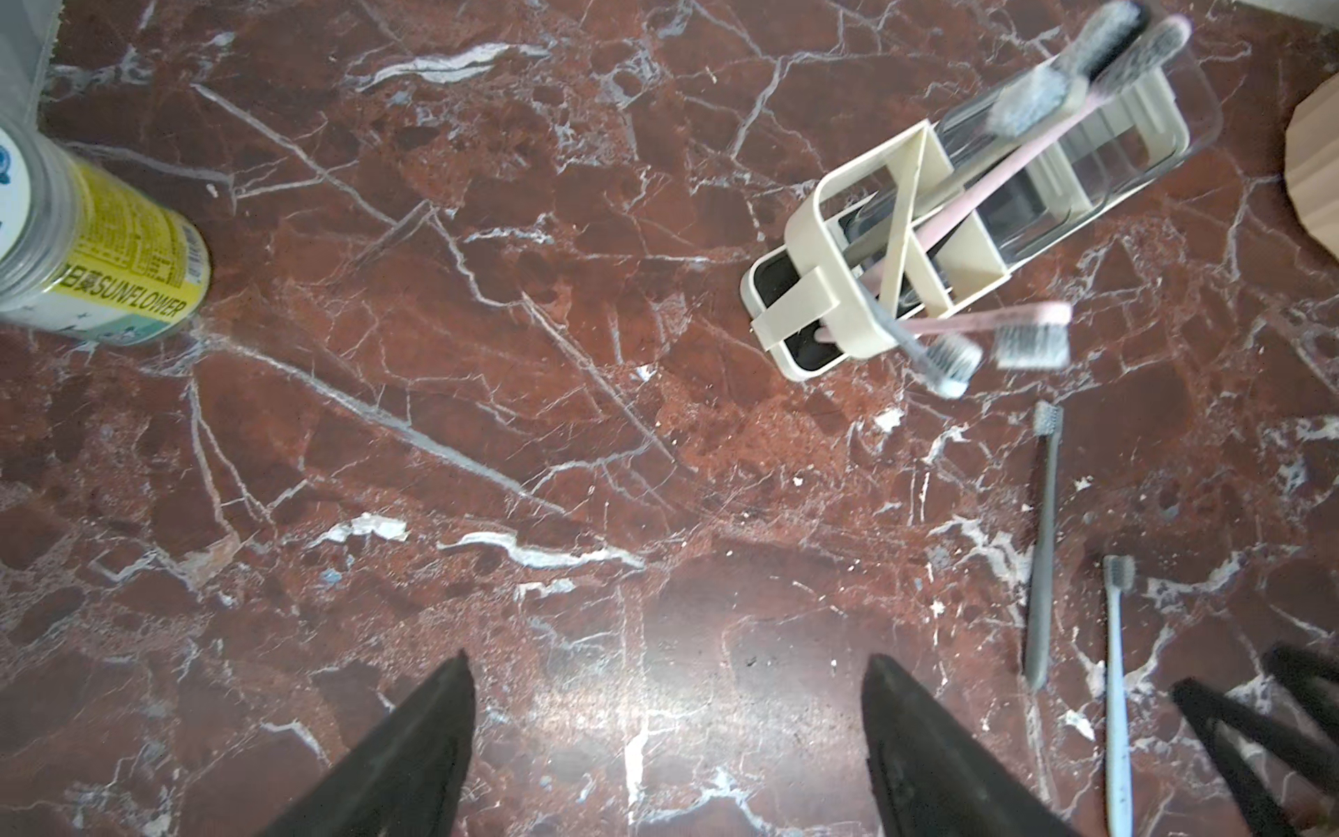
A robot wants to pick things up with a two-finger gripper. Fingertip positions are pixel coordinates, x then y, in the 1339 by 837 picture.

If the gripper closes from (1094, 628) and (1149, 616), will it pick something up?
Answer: No

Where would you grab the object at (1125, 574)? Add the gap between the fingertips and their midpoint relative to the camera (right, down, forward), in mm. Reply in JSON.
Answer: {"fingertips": [[1084, 582], [1139, 566]], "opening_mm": 47, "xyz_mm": [323, 107, 339]}

